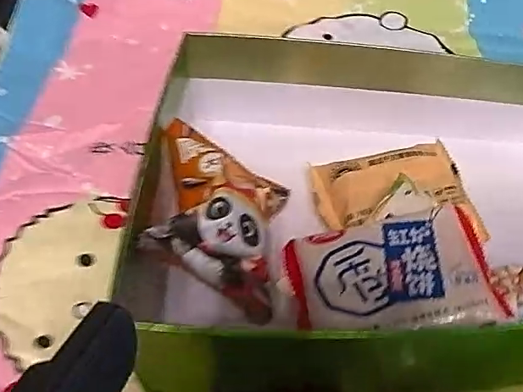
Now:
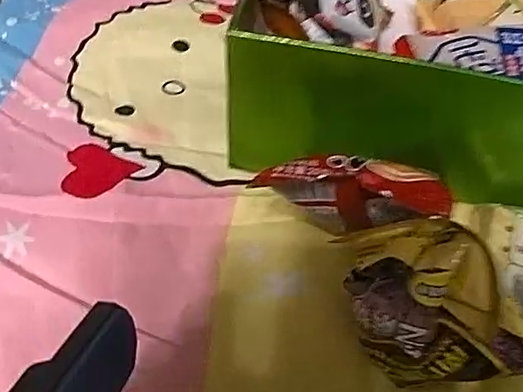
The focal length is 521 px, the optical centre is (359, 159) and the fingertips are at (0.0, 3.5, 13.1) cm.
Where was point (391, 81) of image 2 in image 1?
[270, 349]
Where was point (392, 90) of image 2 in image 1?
[270, 351]
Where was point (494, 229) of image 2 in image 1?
out of view
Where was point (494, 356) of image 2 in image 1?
out of view
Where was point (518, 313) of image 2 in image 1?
out of view
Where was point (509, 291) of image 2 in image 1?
out of view
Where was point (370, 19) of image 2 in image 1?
[254, 236]
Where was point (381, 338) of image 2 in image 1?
out of view
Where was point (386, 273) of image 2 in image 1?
out of view
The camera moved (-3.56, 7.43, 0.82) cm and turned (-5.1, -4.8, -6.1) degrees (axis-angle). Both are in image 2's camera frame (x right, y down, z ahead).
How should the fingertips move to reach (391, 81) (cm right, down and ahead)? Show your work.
Match in image 1: (270, 349)
Lens distortion: significant, but it mostly cancels in the depth
Without the rotation = (270, 349) rotated by (5.1, 4.8, 6.1) degrees = (300, 288)
Shift in y = 288 - 81 = 207 px
Pixels from centre = 288 - 159 = 129 px
Depth = (focal length * move down - pixels from centre * move ahead) / shift = (521 * 7.43 - 129 * 0.82) / 207 = (3871.03 - 105.78) / 207 = 3765.25 / 207 = 18.2 cm
Right of the camera = (x - centre x) * depth / focal length = (391 - 359) * 18.2 / 521 = 1.1 cm
Down from the camera = (y - centre y) * depth / focal length = (81 - 159) * 18.2 / 521 = -2.7 cm
Offset = (right, down, depth) - fingertips = (1.1, -2.7, 18.2) - (0.0, 3.5, 13.1) = (1.1, -6.2, 5.1) cm
Between the fingers? no
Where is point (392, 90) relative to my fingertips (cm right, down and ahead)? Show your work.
Match in image 1: (270, 351)
Lens distortion: significant, but it mostly cancels in the depth
Without the rotation = (270, 351) rotated by (5.1, 4.8, 6.1) degrees = (299, 290)
Shift in y = 290 - 90 = 200 px
Pixels from centre = 290 - 159 = 131 px
Depth = (focal length * move down - pixels from centre * move ahead) / shift = (521 * 7.43 - 131 * 0.82) / 200 = (3871.03 - 107.42) / 200 = 3763.61 / 200 = 18.8 cm
Right of the camera = (x - centre x) * depth / focal length = (392 - 359) * 18.8 / 521 = 1.2 cm
Down from the camera = (y - centre y) * depth / focal length = (90 - 159) * 18.8 / 521 = -2.5 cm
Offset = (right, down, depth) - fingertips = (1.2, -2.5, 18.8) - (0.0, 3.5, 13.1) = (1.2, -6.0, 5.7) cm
Between the fingers? no
